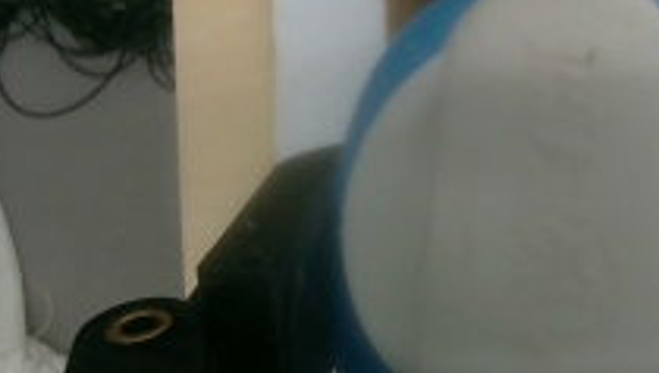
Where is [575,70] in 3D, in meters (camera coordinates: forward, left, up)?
(0.064, -0.024, 0.012)

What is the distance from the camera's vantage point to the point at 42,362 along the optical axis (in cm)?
127.3

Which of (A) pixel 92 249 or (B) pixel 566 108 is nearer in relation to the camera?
(B) pixel 566 108

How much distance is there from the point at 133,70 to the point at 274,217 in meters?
1.279

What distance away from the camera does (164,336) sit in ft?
0.250

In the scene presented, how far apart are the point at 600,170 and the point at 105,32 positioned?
1318 millimetres

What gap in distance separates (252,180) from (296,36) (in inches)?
4.16

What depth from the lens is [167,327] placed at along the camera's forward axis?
0.256 feet

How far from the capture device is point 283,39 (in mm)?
492

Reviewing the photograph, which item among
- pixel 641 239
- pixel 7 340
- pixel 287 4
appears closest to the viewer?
pixel 641 239

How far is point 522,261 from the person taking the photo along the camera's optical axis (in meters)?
0.064

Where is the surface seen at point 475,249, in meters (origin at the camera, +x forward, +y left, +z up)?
(0.065, -0.014, -0.006)

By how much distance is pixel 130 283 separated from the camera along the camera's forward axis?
4.151 ft

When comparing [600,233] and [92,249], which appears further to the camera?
[92,249]

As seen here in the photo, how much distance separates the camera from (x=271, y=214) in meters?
0.087

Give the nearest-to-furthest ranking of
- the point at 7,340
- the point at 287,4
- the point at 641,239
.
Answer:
the point at 641,239 → the point at 287,4 → the point at 7,340

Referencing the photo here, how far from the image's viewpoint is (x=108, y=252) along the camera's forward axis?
1.288m

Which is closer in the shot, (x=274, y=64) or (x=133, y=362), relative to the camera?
(x=133, y=362)

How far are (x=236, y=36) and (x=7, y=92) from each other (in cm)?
102.9

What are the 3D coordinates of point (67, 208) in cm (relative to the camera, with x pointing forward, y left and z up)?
(132.9, 45.5, -3.8)

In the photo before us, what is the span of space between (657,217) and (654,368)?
1.5cm

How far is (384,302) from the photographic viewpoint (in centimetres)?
7.0
